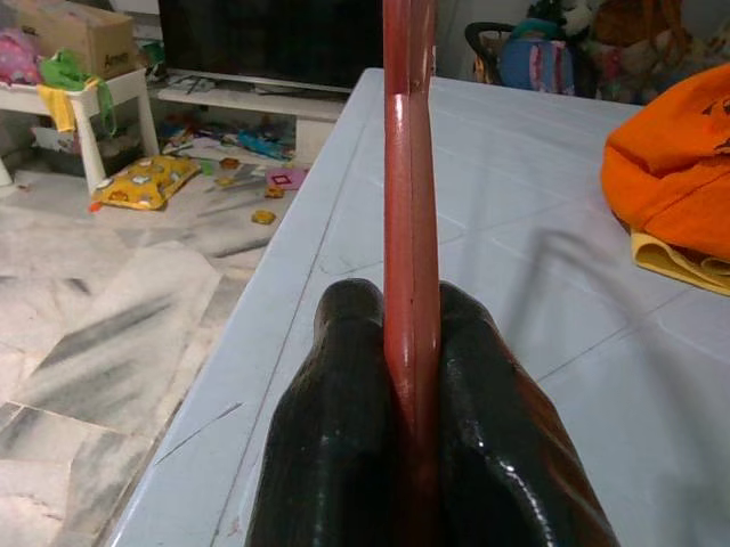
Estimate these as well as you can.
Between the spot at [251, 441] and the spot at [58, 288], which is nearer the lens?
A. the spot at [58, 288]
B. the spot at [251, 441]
B. the spot at [251, 441]
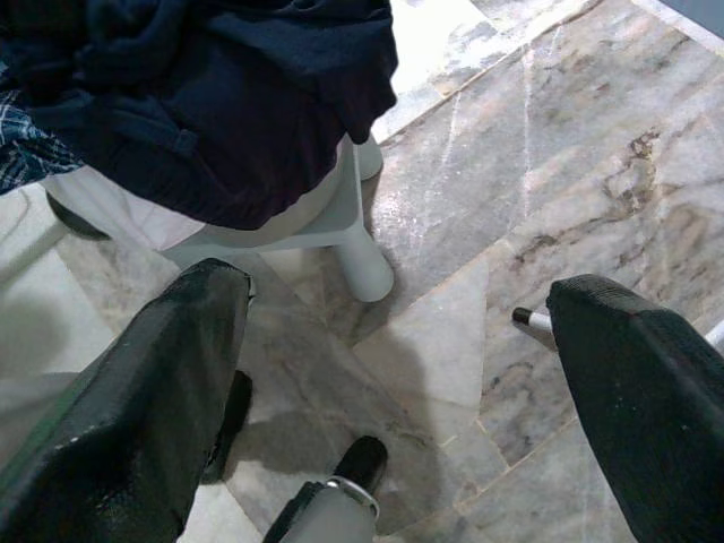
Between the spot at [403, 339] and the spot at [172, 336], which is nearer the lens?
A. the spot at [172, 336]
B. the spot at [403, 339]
A. the spot at [172, 336]
